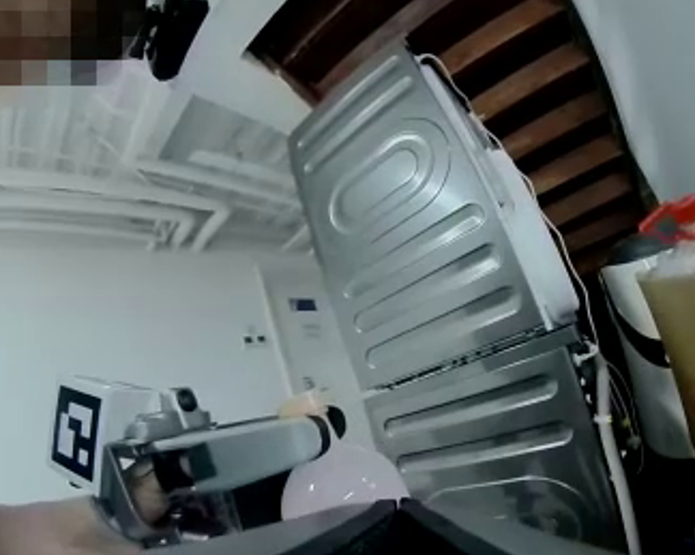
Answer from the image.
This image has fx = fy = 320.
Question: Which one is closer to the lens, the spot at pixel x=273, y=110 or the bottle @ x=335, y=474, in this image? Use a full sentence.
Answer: Between the spot at pixel x=273, y=110 and the bottle @ x=335, y=474, the lens is nearest to the bottle @ x=335, y=474.

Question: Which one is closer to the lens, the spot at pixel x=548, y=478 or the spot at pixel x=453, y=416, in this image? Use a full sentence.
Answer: Between the spot at pixel x=548, y=478 and the spot at pixel x=453, y=416, the lens is nearest to the spot at pixel x=548, y=478.

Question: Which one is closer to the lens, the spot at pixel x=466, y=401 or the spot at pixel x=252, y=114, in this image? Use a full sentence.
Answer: Between the spot at pixel x=466, y=401 and the spot at pixel x=252, y=114, the lens is nearest to the spot at pixel x=466, y=401.

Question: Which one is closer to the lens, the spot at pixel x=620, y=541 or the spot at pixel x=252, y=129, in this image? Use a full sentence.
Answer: Between the spot at pixel x=620, y=541 and the spot at pixel x=252, y=129, the lens is nearest to the spot at pixel x=620, y=541.

